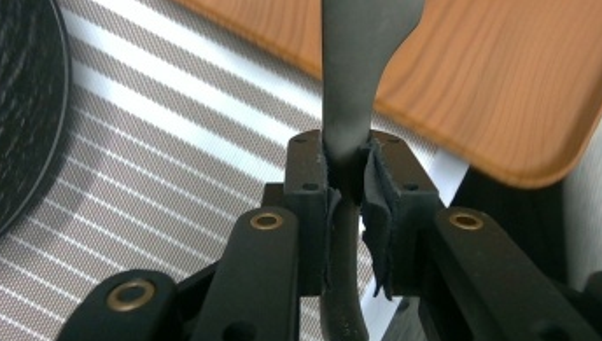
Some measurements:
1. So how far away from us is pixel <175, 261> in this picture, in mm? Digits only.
207
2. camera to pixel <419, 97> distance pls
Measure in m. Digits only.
0.209
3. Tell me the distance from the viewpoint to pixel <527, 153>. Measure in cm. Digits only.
20.7
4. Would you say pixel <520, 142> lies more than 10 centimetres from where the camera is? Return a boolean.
true
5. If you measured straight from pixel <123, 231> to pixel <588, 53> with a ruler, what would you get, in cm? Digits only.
28.0
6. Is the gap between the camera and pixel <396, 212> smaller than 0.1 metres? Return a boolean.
true
